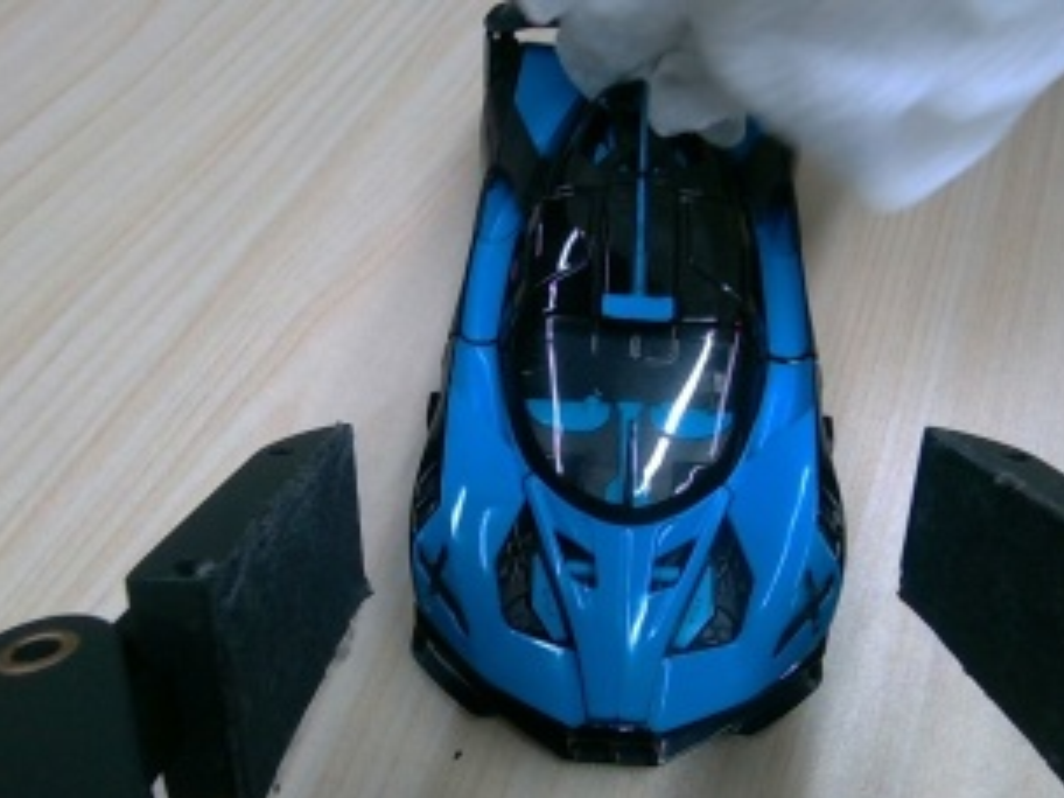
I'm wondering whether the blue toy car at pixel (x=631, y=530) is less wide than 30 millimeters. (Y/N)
N

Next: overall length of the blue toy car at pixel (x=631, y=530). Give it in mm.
108 millimeters

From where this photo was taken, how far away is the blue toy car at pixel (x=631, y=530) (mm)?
118 millimeters

